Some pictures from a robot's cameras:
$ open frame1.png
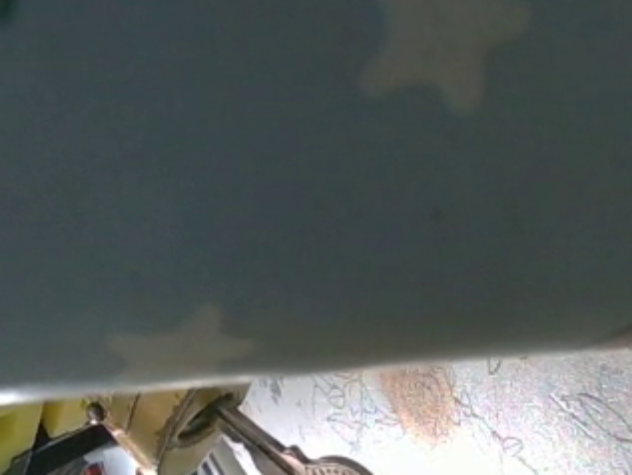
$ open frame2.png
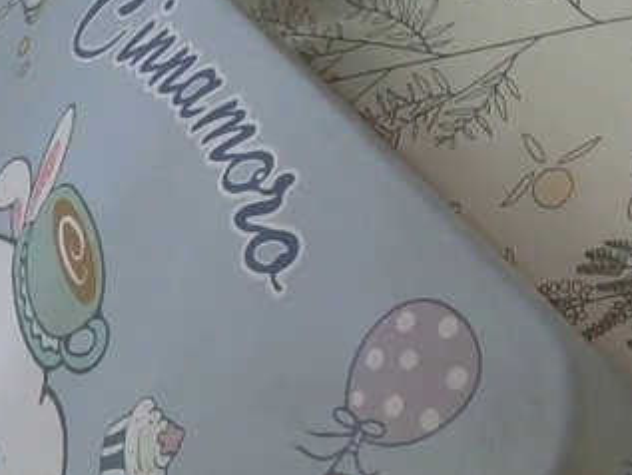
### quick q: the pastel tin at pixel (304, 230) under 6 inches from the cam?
yes

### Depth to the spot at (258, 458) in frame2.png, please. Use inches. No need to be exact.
4 inches

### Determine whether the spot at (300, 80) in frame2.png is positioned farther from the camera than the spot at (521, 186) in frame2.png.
no

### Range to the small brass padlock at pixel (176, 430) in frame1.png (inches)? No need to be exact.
4 inches

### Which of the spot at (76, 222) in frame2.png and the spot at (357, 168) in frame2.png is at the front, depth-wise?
the spot at (357, 168) in frame2.png

